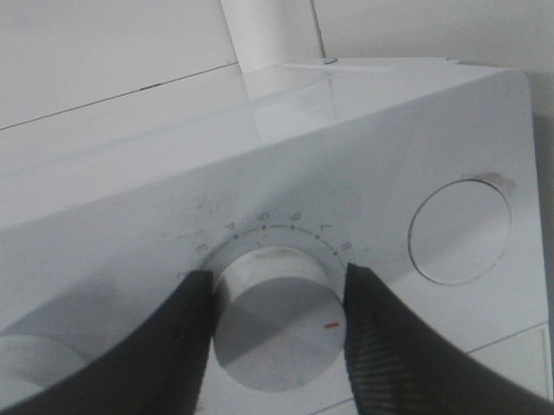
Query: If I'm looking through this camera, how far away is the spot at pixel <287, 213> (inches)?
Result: 4.8 in
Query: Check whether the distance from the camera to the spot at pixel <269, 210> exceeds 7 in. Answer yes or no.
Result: No
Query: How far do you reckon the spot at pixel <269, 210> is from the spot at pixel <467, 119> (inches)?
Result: 2.5 in
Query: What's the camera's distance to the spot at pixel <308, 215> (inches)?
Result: 4.9 in
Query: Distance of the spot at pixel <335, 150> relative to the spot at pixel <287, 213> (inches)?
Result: 0.9 in
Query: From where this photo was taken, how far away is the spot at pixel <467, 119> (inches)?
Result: 4.9 in
